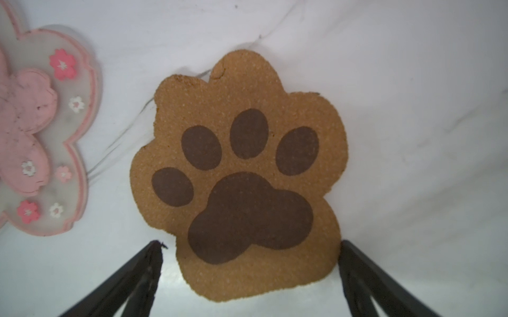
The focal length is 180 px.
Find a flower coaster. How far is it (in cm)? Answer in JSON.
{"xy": [41, 131], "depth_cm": 11.1}
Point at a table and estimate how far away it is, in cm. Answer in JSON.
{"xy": [412, 110], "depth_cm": 9.0}
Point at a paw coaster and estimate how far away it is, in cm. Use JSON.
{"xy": [241, 176], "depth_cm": 9.5}
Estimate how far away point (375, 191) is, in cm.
9.4
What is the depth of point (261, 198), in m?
0.09
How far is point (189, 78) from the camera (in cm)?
9.8
